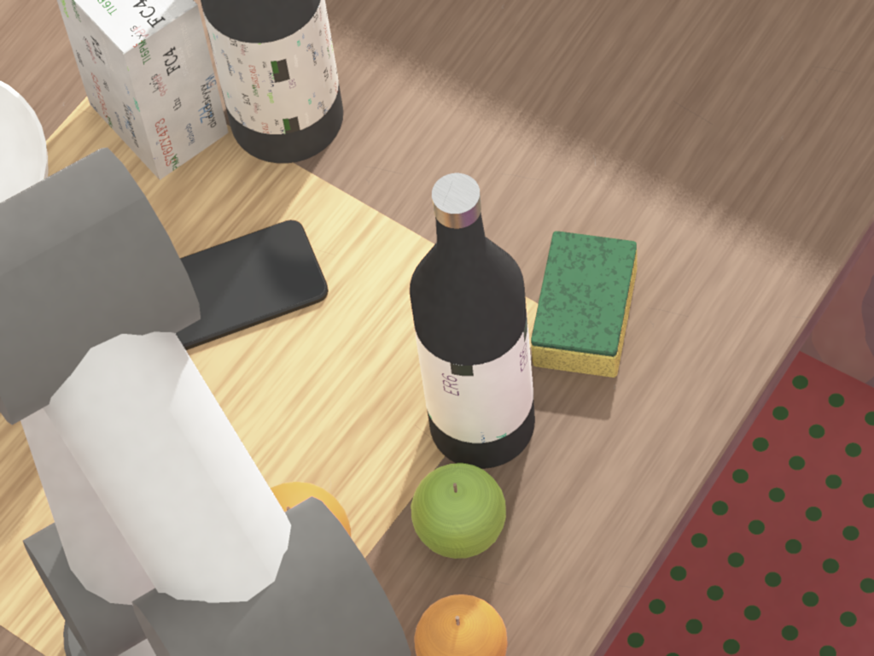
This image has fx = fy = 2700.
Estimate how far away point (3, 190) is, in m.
2.058
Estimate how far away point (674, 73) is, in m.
2.079
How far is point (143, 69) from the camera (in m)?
1.949
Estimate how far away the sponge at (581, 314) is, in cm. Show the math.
True size ~ 10.2 cm
Edges: (571, 371), (596, 236)
Size in the image = sqrt((596 - 571)**2 + (371 - 236)**2) = 137 px
Distance from the camera = focal length * true size / size in the image = 2700 * 10.2 / 137 = 201.0 cm
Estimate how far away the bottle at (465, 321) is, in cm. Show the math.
True size ~ 7.4 cm
Edges: (415, 328), (525, 313)
Size in the image = sqrt((525 - 415)**2 + (328 - 313)**2) = 111 px
Distance from the camera = focal length * true size / size in the image = 2700 * 7.4 / 111 = 180.0 cm
